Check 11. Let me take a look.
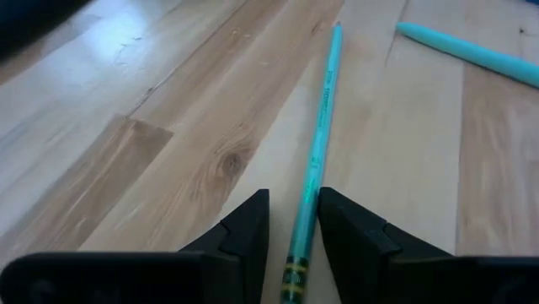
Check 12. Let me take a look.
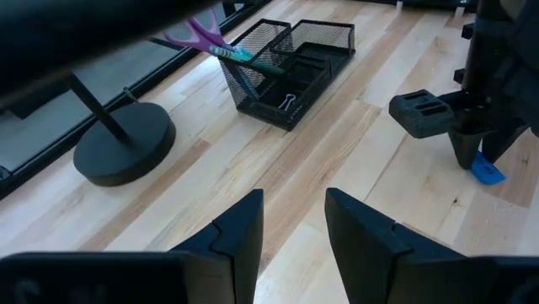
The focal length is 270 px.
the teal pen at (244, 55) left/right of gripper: Left
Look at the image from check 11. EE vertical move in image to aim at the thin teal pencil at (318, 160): Up
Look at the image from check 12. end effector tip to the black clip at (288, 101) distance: 31.8 centimetres
